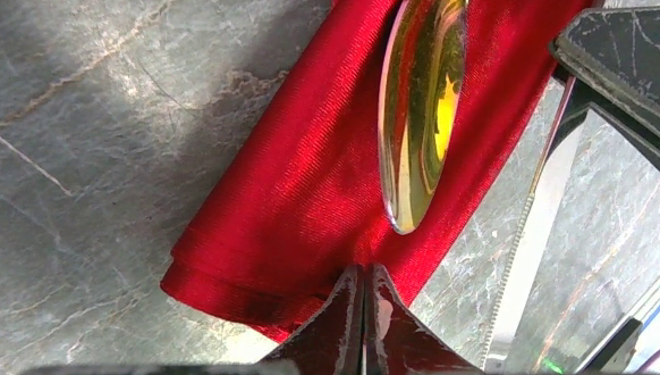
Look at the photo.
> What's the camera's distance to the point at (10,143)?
Looks like 9.2 centimetres.
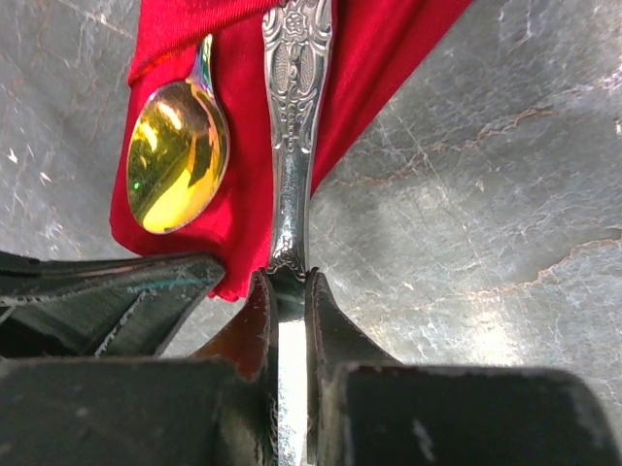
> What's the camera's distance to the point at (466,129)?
Looks like 13.3 centimetres.
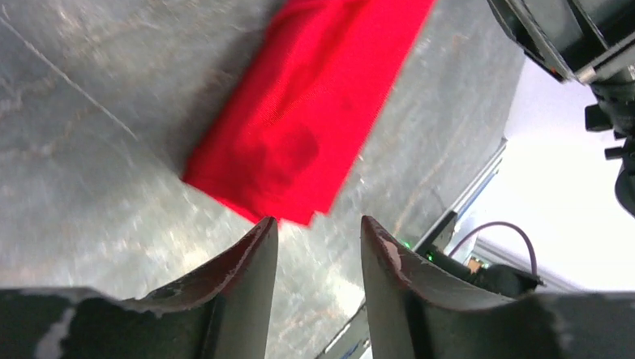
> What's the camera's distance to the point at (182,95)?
Looks like 14.2 centimetres.
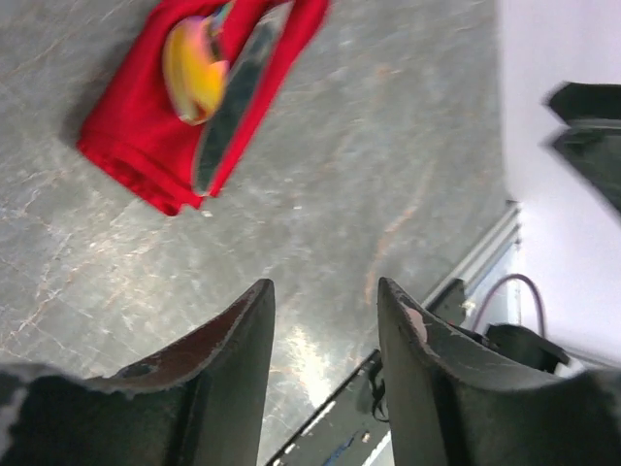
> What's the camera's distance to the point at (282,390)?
Looks like 36.0 centimetres.
